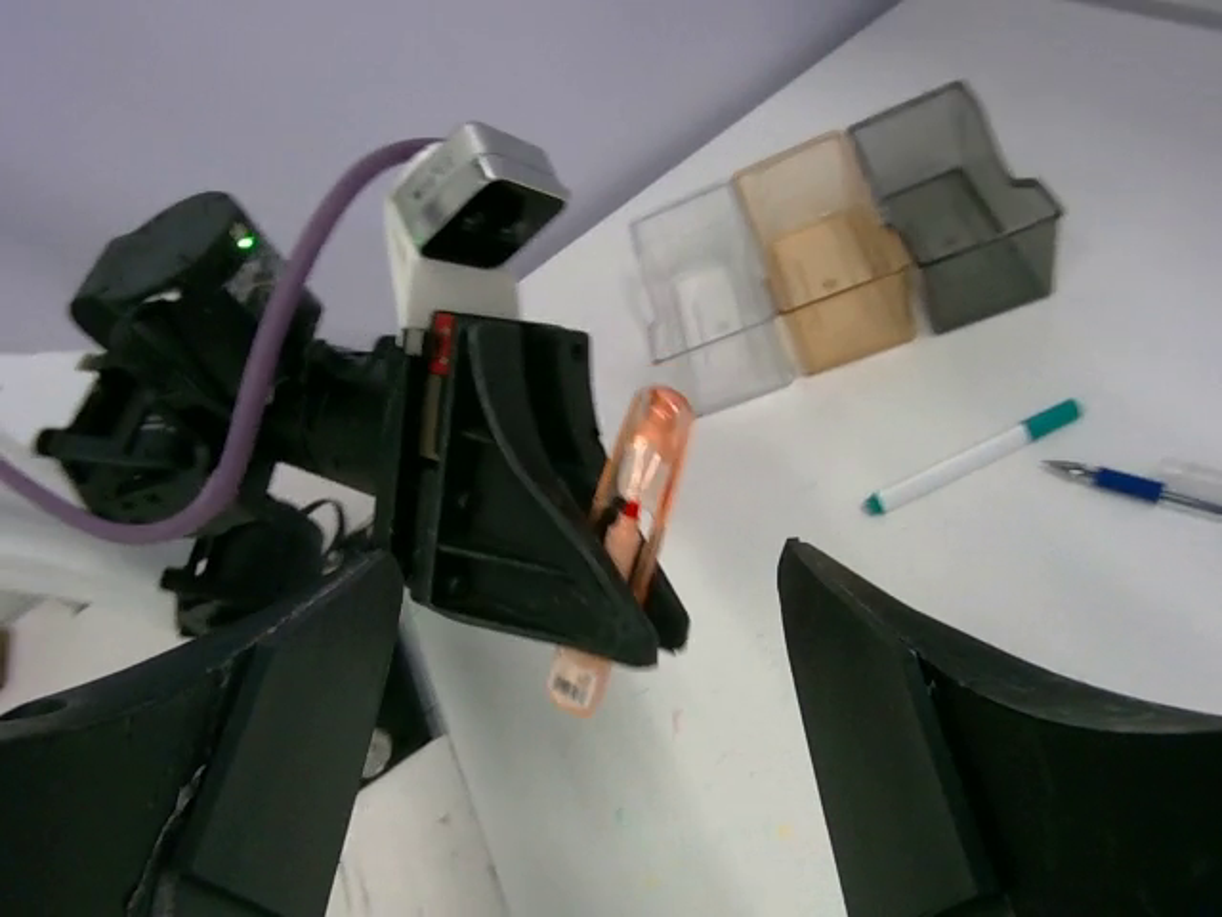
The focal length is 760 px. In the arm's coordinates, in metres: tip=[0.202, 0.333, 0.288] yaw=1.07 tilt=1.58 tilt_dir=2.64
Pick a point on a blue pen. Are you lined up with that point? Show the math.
Blue pen: pixel (1131, 486)
Where the gripper would land, going straight down: (846, 859)
Gap right in the picture ≈ 0.170 m
Gap up in the picture ≈ 0.144 m
Picture right, in the arm's axes = (cos(yaw), sin(yaw)) = (cos(1.07), sin(1.07)) = (0.480, 0.877)
Picture up, in the arm's axes = (-sin(yaw), cos(yaw)) = (-0.877, 0.480)
Move = gap right × picture right + gap up × picture up = 0.170 × (0.480, 0.877) + 0.144 × (-0.877, 0.480) = (-0.045, 0.218) m
Target = tip + move = (0.202, 0.333) + (-0.045, 0.218) = (0.157, 0.551) m
Length of the move = √((-0.045)² + 0.218²) = 0.223 m
Lined up (within 0.02 m)? 0.223 ≥ 0.02, so no
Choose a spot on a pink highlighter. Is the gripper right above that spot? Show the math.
Pink highlighter: pixel (638, 482)
Where the gripper would land, going straight down: (846, 859)
Gap right in the picture ≈ -0.012 m
Gap up in the picture ≈ 0.066 m
Picture right, in the arm's axes = (cos(yaw), sin(yaw)) = (cos(1.07), sin(1.07)) = (0.480, 0.877)
Picture up, in the arm's axes = (-sin(yaw), cos(yaw)) = (-0.877, 0.480)
Move = gap right × picture right + gap up × picture up = -0.012 × (0.480, 0.877) + 0.066 × (-0.877, 0.480) = (-0.064, 0.021) m
Target = tip + move = (0.202, 0.333) + (-0.064, 0.021) = (0.138, 0.354) m
Length of the move = √((-0.064)² + 0.021²) = 0.067 m
Lined up (within 0.02 m)? 0.067 ≥ 0.02, so no
